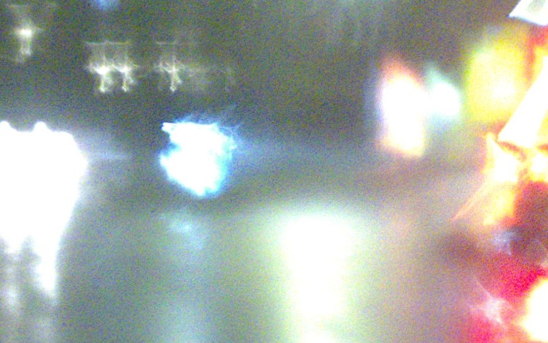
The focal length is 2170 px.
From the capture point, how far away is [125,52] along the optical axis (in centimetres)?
5617

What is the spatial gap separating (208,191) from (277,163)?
191 centimetres

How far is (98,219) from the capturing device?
184 feet

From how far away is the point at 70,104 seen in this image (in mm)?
56029

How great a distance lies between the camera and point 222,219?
55.9 meters

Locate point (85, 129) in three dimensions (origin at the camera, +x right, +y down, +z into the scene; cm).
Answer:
(-490, -109, 5615)

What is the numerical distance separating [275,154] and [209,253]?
10.1 ft

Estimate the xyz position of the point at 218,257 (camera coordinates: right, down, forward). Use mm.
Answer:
(-1432, 2193, 55802)

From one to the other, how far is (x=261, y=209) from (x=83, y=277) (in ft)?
16.3

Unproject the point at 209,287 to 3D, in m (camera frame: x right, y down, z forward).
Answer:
(-1.67, 2.96, 55.91)

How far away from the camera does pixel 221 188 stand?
55840mm

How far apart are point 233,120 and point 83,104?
12.8ft

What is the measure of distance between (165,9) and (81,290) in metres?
7.55

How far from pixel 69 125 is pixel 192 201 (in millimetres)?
3776

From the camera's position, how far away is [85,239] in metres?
56.2

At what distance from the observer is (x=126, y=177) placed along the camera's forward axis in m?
56.0

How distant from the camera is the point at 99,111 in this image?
5616 centimetres

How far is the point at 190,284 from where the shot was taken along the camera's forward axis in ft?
183
